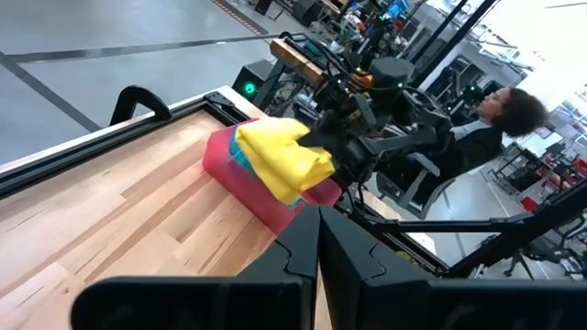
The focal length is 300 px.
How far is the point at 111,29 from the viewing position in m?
2.502

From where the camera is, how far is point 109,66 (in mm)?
2127

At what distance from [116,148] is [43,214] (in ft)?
0.511

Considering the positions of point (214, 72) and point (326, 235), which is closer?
point (326, 235)

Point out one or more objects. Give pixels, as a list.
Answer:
- person [500, 109]

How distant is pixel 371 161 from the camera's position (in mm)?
501

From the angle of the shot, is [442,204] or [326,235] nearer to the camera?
[326,235]

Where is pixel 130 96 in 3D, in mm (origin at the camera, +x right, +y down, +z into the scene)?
(-313, -135, 559)

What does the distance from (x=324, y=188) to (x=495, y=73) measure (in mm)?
4747

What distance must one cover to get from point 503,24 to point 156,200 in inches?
203.27

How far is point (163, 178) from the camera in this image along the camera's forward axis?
1.597ft

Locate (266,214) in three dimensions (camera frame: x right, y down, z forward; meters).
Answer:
(-0.052, 0.084, 0.533)

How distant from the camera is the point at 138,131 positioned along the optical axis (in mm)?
518

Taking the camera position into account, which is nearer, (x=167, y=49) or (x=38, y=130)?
(x=38, y=130)

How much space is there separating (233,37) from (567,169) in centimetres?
494.0

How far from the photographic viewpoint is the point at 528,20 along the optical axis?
3950 millimetres

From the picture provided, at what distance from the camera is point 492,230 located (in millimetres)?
636

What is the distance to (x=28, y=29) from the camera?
6.319 ft
